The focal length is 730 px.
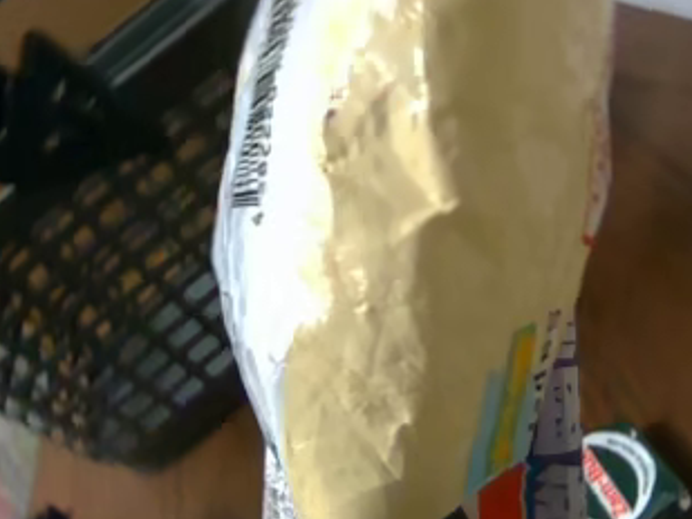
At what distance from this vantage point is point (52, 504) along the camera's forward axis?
73.1 cm

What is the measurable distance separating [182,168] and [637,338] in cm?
32.2

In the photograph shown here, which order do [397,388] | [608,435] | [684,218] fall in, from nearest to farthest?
[397,388] → [608,435] → [684,218]

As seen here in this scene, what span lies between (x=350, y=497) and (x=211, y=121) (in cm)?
46.3

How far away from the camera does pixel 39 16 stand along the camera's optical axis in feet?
2.74

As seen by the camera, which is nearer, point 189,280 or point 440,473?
point 440,473

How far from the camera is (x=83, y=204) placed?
0.51 m

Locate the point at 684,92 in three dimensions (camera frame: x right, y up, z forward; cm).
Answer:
(27.3, 13.5, 57.7)

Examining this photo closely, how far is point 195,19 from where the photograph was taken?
1.548 feet

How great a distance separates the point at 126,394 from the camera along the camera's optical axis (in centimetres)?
60.6

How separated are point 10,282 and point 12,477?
31.18 inches

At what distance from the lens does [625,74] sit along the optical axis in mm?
644

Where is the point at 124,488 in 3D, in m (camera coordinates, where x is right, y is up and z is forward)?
(-0.203, -0.210, 0.670)

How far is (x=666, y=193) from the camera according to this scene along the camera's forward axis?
51.0 cm

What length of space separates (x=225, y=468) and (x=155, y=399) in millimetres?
82

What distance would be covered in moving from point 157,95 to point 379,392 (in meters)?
0.45

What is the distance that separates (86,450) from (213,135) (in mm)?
305

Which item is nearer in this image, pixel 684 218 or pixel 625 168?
pixel 684 218

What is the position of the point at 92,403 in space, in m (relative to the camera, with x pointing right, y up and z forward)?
(-0.208, -0.119, 0.602)

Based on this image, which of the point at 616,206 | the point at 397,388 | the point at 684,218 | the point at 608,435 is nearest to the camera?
the point at 397,388

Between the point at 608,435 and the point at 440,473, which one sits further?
the point at 608,435

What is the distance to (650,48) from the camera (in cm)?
65.1

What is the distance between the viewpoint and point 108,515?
656 millimetres
